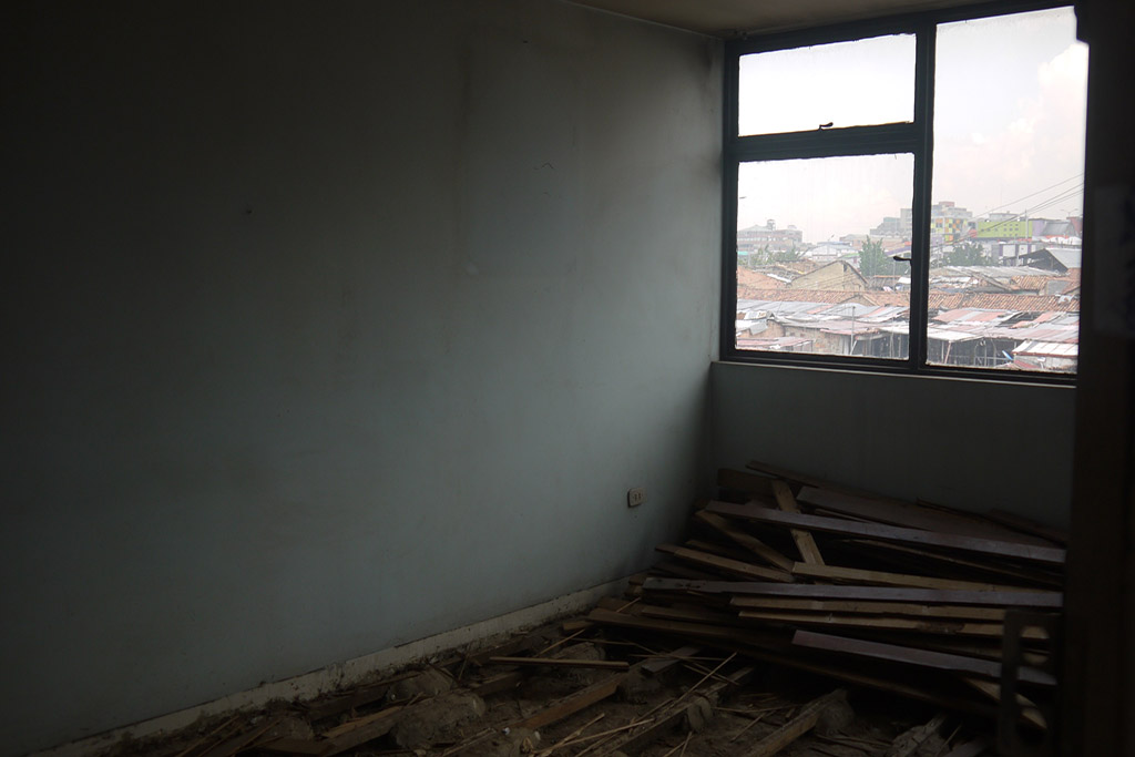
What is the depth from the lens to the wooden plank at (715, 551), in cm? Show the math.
Edges: (682, 544), (758, 563)
Physical size across the view ≈ 42.6 cm
Size in the image = √((758 − 682)² + (563 − 544)²) = 78 px
Focal length ≈ 930 px
Distance = focal length × physical size / size in the image = 930 × 42.6 / 78 = 507.9 cm
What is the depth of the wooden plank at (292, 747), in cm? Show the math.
Edges: (257, 748), (327, 748)
Physical size across the view ≈ 25.6 cm
Size in the image = 327 − 257 = 70 px
Distance = focal length × physical size / size in the image = 930 × 25.6 / 70 = 340.1 cm
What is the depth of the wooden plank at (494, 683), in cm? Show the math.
Edges: (471, 690), (522, 673)
Physical size across the view ≈ 23.7 cm
Size in the image = √((522 − 471)² + (690 − 673)²) = 54 px
Distance = focal length × physical size / size in the image = 930 × 23.7 / 54 = 408.2 cm
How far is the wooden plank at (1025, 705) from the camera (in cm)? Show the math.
Edges: (967, 677), (1046, 729)
Physical size across the view ≈ 36.3 cm
Size in the image = √((1046 − 967)² + (729 − 677)²) = 95 px
Distance = focal length × physical size / size in the image = 930 × 36.3 / 95 = 355.4 cm
